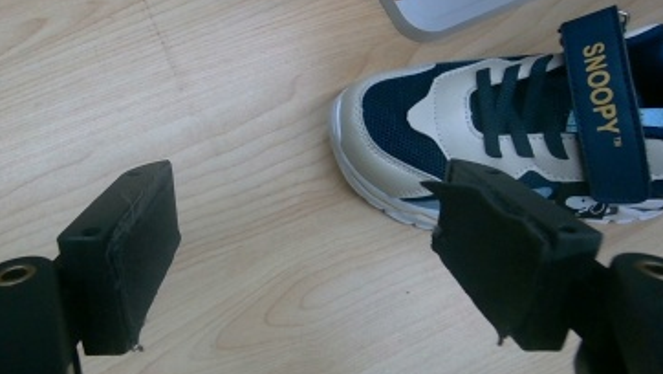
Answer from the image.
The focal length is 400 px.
Operator: Sanity check: how long is the strap near (607, 105) really?
Robot: 0.083 m
